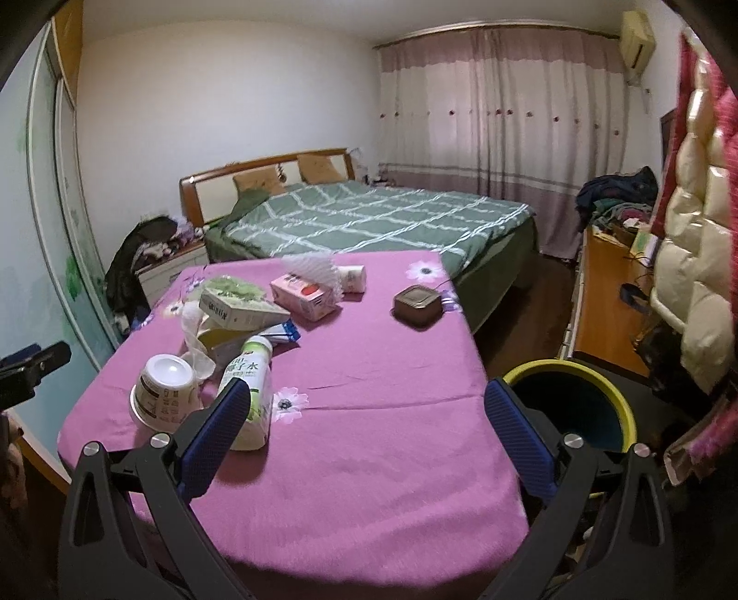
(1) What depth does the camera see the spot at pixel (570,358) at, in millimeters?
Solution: 570 mm
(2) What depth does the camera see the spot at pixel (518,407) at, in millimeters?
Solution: 86 mm
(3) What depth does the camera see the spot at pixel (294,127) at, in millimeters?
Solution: 2505 mm
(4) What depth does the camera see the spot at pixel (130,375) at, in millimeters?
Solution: 333 mm
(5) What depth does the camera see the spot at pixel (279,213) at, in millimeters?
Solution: 2068 mm
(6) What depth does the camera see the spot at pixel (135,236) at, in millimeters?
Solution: 1517 mm
